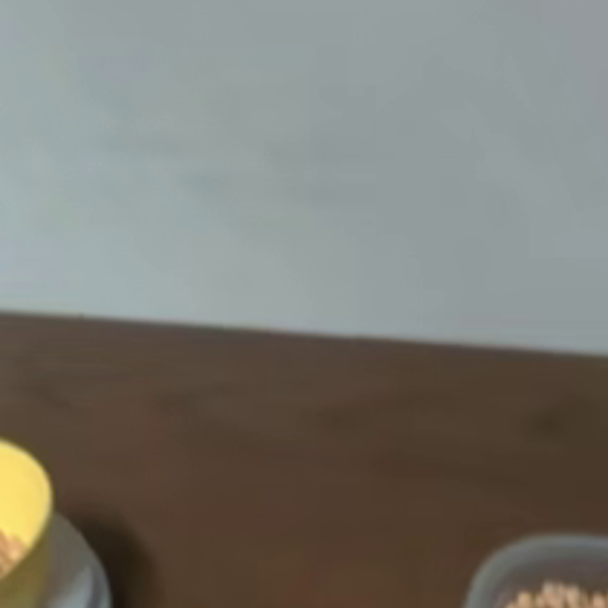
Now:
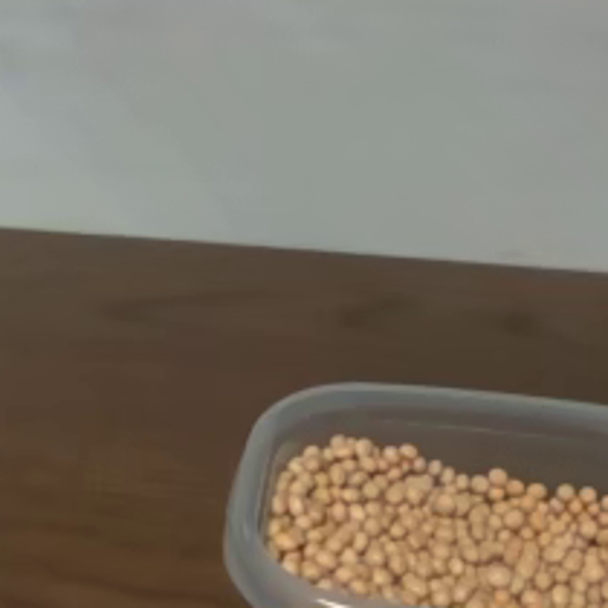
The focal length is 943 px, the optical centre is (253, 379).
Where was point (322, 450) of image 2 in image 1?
[535, 598]
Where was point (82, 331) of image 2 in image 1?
[295, 438]
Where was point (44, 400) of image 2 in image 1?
[267, 511]
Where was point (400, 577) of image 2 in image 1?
out of view
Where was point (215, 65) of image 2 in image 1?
[414, 184]
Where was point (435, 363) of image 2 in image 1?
out of view
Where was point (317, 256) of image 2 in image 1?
[510, 355]
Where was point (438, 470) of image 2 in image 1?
out of view
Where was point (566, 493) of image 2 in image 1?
out of view
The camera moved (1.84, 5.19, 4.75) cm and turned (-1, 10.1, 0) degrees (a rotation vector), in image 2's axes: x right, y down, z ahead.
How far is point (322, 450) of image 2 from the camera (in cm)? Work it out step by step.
Same point in image 1: (535, 598)
Lens distortion: small
Corrected for the turn = (535, 598) rotated by (1, -10.1, 0) degrees = (361, 573)
Parallax in y = 573 − 450 = 123 px
Pixels from centre = 573 − 379 = 194 px
Depth = (focal length × move down − pixels from centre × move ahead) / parallax = (943 × 5.19 − 194 × 4.75) / 123 = (4894.17 − 921.5) / 123 = 3972.67 / 123 = 32.3 cm
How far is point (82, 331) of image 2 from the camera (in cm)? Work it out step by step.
Same point in image 1: (295, 438)
Lens distortion: small
Corrected for the turn = (295, 438) rotated by (1, -10.1, 0) degrees = (128, 422)
Parallax in y = 422 − 331 = 91 px
Pixels from centre = 422 − 379 = 43 px
Depth = (focal length × move down − pixels from centre × move ahead) / parallax = (943 × 5.19 − 43 × 4.75) / 91 = (4894.17 − 204.25) / 91 = 4689.92 / 91 = 51.5 cm
